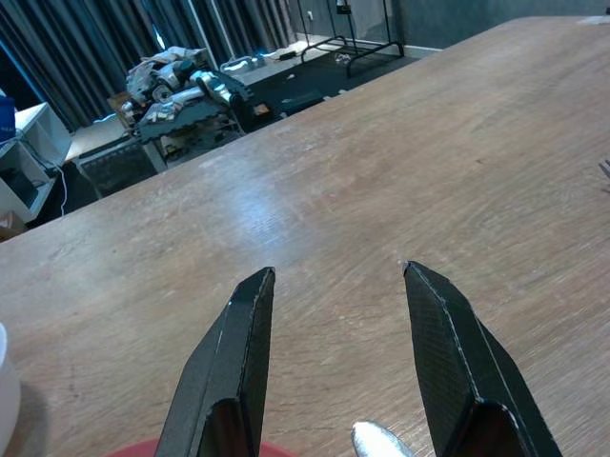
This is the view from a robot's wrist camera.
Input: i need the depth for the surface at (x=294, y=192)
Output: approx. 353 millimetres
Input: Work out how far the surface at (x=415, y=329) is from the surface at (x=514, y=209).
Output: approx. 184 millimetres
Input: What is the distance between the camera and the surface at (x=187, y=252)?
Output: approx. 323 millimetres
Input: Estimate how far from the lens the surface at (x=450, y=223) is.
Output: approx. 255 millimetres
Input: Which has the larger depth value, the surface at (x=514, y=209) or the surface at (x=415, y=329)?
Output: the surface at (x=514, y=209)
